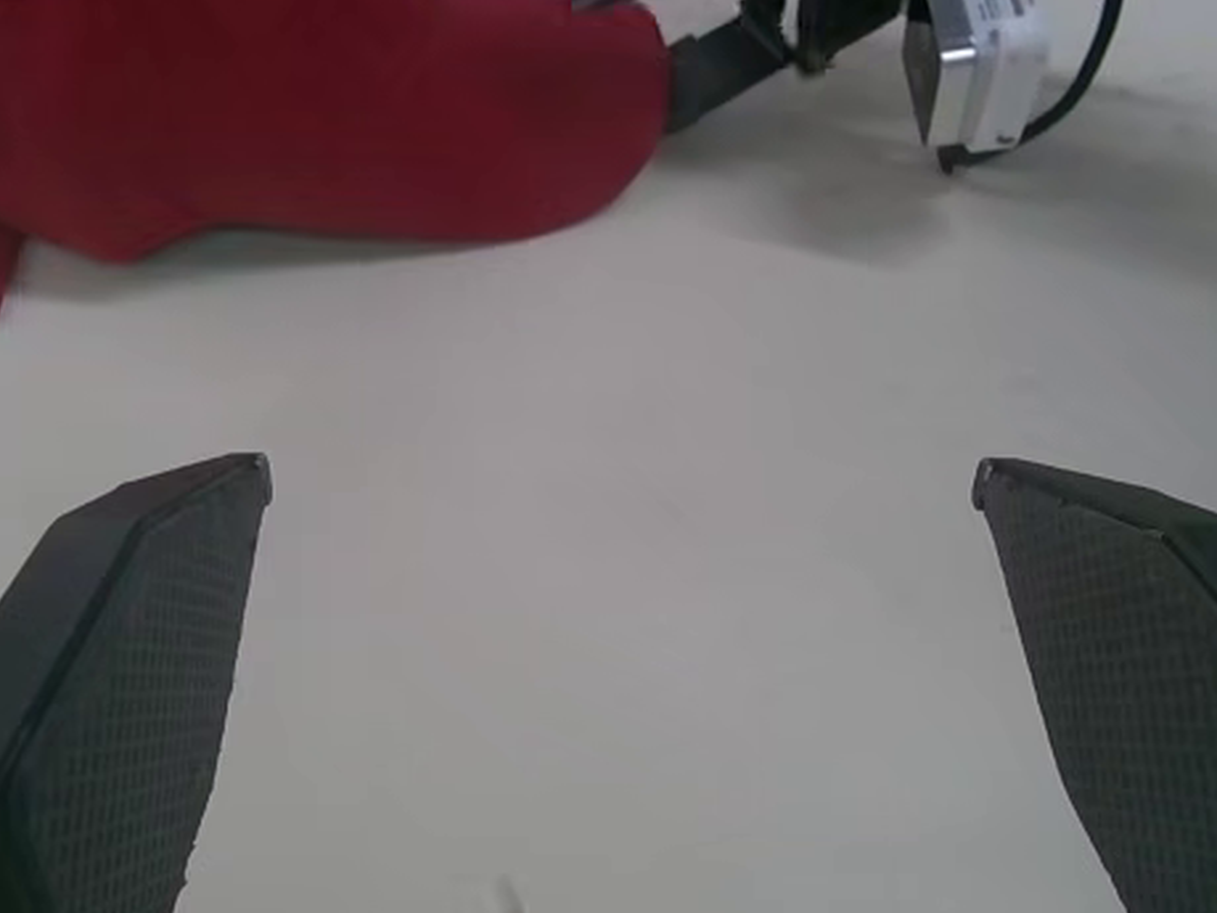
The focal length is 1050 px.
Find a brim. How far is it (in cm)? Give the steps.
Pixel: (525, 117)
Edges: (395, 95), (650, 155)
Apparent span = √((650 - 395)² + (155 - 95)²) = 262 px
Real span ≈ 8.2 cm
Depth = focal length × real span / apparent span = 1050 × 8.2 / 262 = 32.9 cm
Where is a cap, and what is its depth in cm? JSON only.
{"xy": [149, 22], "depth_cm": 26.4}
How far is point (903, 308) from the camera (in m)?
0.29
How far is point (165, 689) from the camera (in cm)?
7.5
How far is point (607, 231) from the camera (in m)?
0.31
